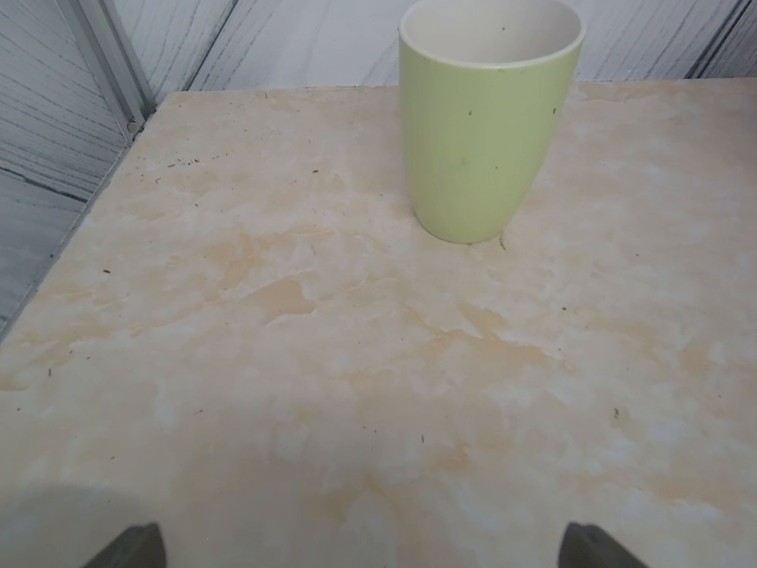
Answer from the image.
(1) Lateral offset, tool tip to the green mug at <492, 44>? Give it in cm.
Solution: right: 7.4 centimetres
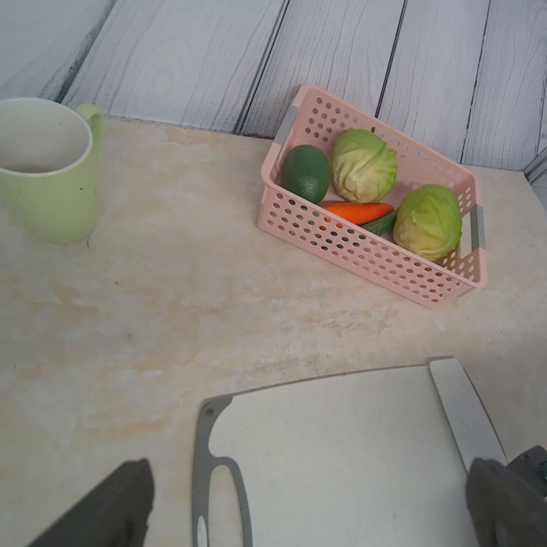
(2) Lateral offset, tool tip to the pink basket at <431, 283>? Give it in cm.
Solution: right: 16.3 centimetres
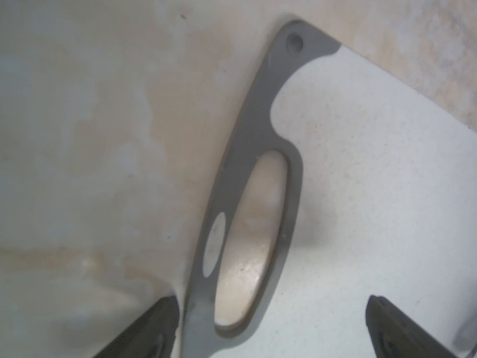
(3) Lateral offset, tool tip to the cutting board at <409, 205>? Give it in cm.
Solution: right: 9.6 centimetres
